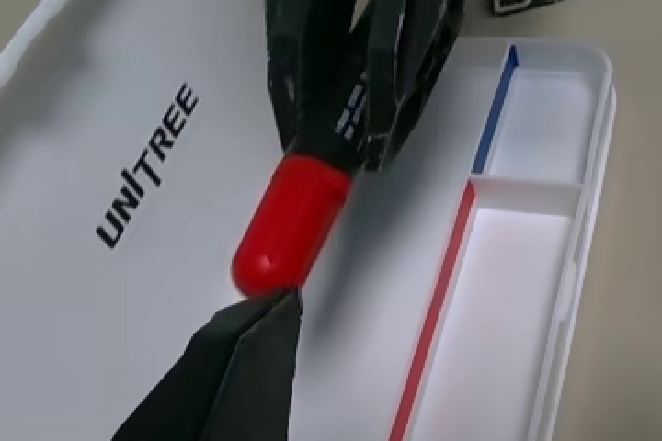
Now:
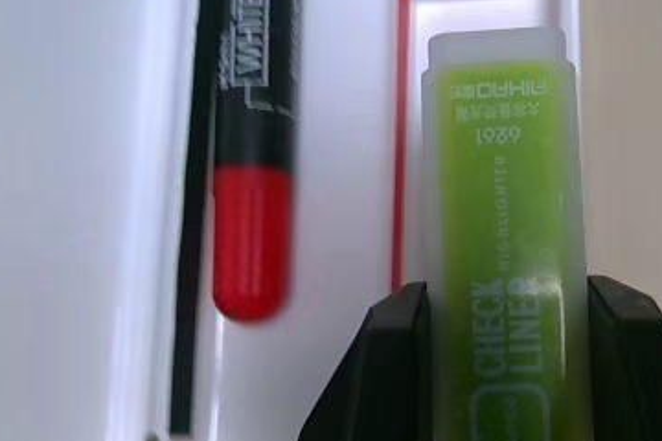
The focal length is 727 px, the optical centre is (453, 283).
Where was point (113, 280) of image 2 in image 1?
hidden
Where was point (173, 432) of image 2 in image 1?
out of view
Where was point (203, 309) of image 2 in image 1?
hidden
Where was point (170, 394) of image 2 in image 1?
hidden
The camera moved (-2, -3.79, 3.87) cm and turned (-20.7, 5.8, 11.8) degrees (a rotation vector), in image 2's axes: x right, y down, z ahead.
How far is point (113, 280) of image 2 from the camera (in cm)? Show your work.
In image 1: hidden, so can't triangulate
Depth ≈ 15.3 cm
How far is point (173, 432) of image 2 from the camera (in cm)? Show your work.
In image 1: out of view, so can't triangulate
Depth ≈ 15.6 cm
